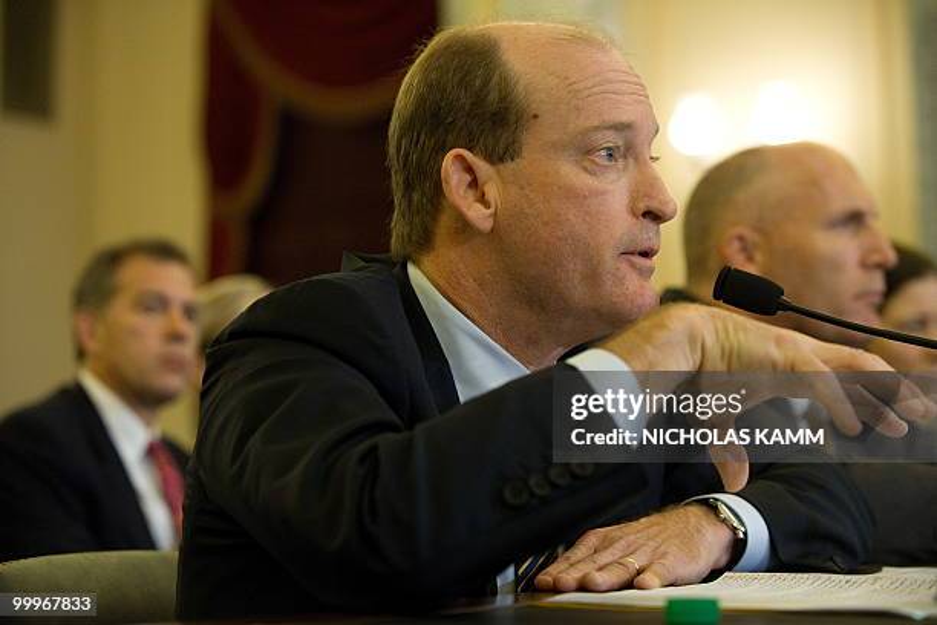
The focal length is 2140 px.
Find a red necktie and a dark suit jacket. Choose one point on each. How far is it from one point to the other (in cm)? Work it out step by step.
Red necktie: pixel (169, 481), depth ≈ 369.7 cm
Dark suit jacket: pixel (411, 466), depth ≈ 160.1 cm
Difference in the image plane ≈ 50.6 cm
Depth difference = 369.7 - 160.1 = 209.6 cm
Distance = √(difference in the image plane² + depth difference²) = √(50.6² + 209.6²) = 215.6 cm
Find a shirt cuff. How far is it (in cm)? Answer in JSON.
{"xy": [752, 533], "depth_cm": 194.2}
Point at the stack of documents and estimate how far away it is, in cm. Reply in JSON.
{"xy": [790, 593], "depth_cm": 165.9}
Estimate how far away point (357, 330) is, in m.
1.801
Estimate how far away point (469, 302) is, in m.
2.019
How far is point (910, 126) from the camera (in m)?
4.806
